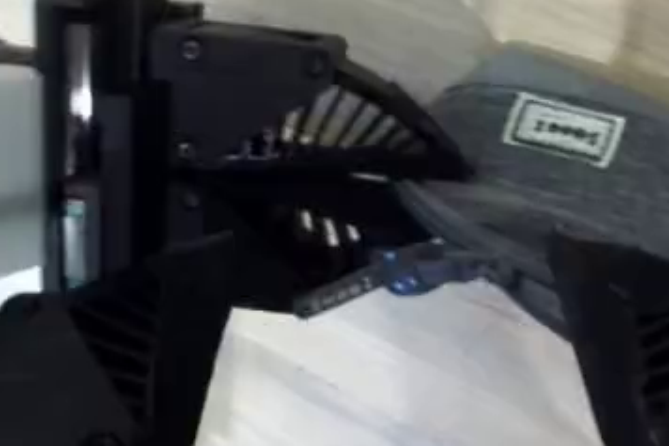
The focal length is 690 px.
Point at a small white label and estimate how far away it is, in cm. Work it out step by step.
Location: (553, 127)
Edges: (510, 116), (617, 143)
Size in pixels = sqrt((617 - 510)^2 + (143 - 116)^2) = 110 px
True size: about 3.7 cm
Distance from the camera = focal length * true size / size in pixels = 690 * 3.7 / 110 = 23.2 cm
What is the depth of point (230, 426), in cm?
43.4
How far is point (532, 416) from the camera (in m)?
0.34
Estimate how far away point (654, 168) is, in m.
0.22
